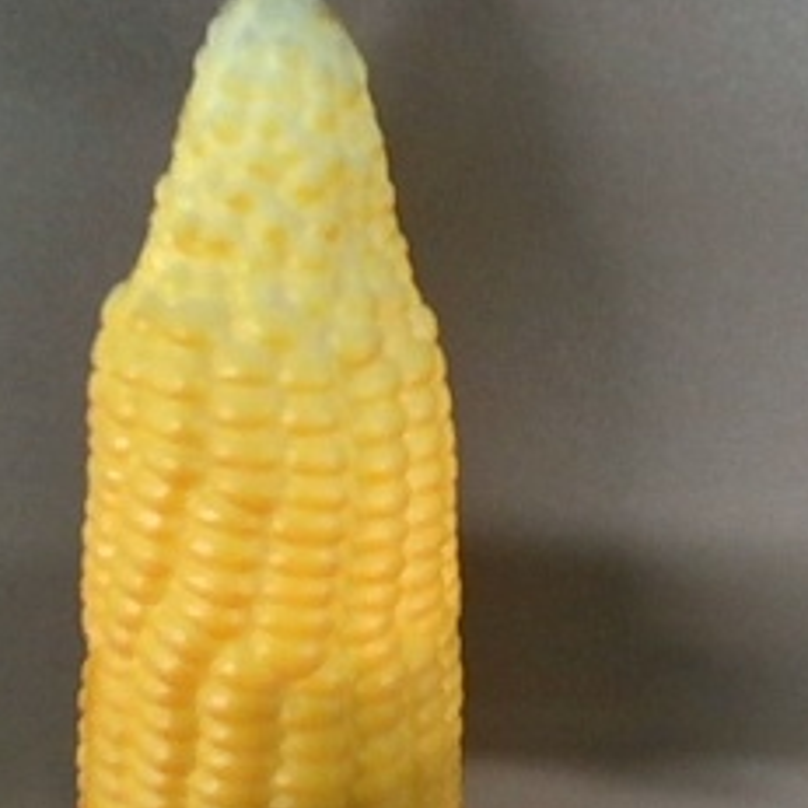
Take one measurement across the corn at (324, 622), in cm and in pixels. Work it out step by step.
True size ~ 4.0 cm
Opposite edges: (85, 619), (455, 624)
Size in pixels = sqrt((455 - 85)**2 + (624 - 619)**2) = 370 px
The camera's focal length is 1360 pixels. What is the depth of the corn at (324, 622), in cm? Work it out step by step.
Distance from the camera = focal length * true size / size in pixels = 1360 * 4.0 / 370 = 14.7 cm
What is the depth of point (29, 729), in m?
0.20
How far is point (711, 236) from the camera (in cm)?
16.3
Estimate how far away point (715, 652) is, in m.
0.19
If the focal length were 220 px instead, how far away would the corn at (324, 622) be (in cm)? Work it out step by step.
Distance from the camera = focal length * true size / size in pixels = 220 * 4.0 / 370 = 2.4 cm
